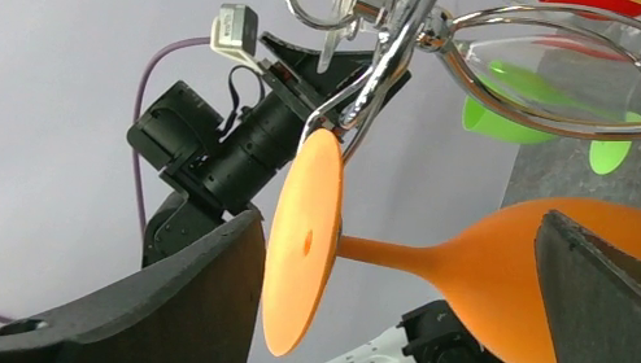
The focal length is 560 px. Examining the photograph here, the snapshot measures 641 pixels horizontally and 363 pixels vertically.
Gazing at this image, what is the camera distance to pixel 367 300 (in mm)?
917

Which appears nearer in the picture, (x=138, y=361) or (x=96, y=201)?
(x=138, y=361)

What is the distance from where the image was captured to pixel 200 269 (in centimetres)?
10.7

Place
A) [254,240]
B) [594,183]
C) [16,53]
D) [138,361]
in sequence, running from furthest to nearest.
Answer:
[16,53] → [594,183] → [254,240] → [138,361]

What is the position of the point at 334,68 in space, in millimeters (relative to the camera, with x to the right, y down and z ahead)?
(13, -94, 466)

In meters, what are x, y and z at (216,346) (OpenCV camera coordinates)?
(-0.020, 0.032, 0.115)

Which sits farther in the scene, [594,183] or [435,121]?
[435,121]

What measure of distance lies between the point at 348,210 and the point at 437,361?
0.365 meters

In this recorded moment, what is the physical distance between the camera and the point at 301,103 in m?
0.491

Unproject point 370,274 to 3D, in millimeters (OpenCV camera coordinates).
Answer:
(84, 150, 912)

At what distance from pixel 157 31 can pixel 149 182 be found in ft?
0.720

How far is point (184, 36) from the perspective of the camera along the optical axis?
2.784 feet

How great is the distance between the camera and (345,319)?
3.011 ft

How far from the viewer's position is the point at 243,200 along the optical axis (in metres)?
0.533

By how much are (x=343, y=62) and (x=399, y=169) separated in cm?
44.9

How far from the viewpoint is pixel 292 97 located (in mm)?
492

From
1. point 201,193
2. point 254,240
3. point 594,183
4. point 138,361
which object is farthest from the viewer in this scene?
point 594,183

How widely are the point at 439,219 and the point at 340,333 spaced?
0.243 metres

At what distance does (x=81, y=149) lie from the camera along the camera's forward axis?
0.859 m

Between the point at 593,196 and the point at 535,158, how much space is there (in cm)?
17.1

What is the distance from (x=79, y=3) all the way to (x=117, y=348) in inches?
33.85

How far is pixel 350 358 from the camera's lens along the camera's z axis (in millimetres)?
613

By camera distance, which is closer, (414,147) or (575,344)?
(575,344)
